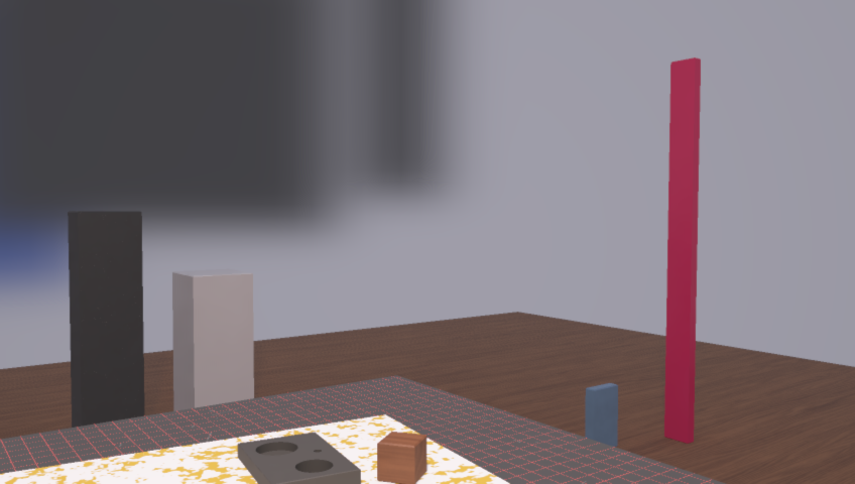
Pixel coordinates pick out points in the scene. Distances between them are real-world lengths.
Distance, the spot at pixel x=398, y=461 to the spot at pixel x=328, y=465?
~2 inches
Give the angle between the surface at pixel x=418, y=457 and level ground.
~90°
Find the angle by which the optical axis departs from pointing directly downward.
~88°
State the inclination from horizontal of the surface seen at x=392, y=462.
~90°
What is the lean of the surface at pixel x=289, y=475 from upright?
~90°
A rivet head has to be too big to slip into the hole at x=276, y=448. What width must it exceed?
~1 inch
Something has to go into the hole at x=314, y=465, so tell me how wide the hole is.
~1 inch
